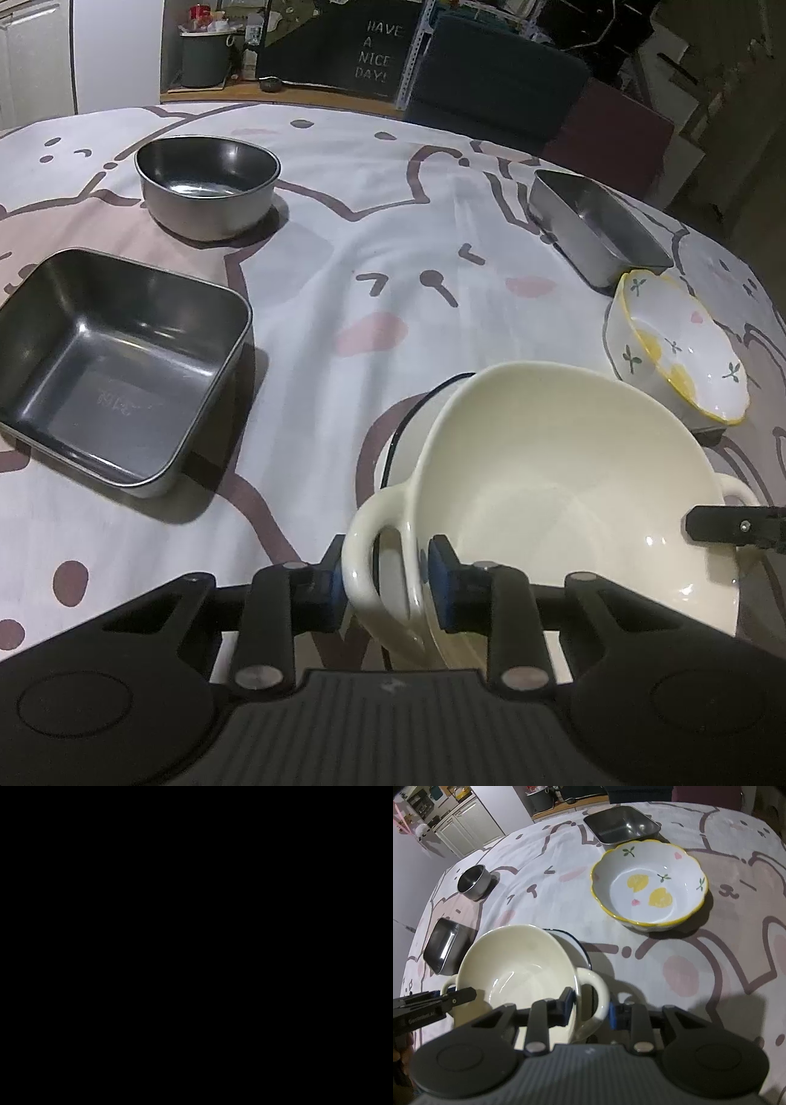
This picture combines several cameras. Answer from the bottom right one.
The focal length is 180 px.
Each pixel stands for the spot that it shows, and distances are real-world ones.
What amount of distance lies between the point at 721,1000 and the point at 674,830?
1.055 feet

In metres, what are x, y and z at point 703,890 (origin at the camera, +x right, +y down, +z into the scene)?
(0.135, -0.073, 0.176)

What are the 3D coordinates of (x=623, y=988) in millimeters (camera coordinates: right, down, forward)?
(39, 42, 205)

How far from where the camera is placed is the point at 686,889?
0.21 metres

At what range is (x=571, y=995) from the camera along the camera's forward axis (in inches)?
5.00

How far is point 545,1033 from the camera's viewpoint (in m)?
0.07

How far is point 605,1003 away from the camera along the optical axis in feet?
0.42

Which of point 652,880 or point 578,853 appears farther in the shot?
point 578,853

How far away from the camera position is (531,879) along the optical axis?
0.32 m

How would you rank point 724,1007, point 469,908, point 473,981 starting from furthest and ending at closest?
point 469,908 > point 473,981 > point 724,1007

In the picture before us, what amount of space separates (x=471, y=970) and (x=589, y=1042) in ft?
0.55

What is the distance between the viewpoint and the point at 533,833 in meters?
0.40

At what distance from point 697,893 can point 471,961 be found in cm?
29.5

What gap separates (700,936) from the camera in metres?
0.20

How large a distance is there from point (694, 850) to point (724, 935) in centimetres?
17.1

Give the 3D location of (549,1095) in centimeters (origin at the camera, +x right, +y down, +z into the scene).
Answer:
(-1.0, 3.7, 3.6)

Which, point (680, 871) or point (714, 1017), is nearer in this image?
point (714, 1017)

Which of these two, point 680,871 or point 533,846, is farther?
point 533,846

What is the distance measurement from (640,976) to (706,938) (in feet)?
0.32

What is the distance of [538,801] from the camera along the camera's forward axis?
1.39 meters

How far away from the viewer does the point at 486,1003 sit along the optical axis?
202mm

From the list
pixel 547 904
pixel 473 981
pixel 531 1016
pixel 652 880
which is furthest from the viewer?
pixel 547 904

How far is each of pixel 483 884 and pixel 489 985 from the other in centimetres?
24.2
